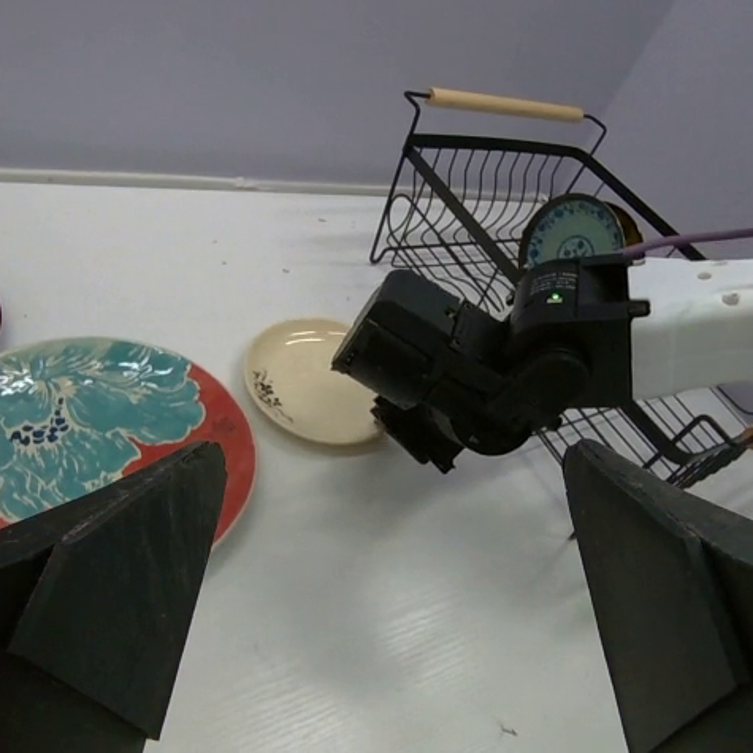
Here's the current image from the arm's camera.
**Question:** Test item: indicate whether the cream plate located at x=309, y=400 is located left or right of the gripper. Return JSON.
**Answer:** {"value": "left"}

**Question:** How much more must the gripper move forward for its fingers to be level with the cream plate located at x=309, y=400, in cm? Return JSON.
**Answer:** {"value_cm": 25.3}

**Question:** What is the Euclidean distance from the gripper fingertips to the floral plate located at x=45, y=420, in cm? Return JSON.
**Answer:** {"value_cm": 38.4}

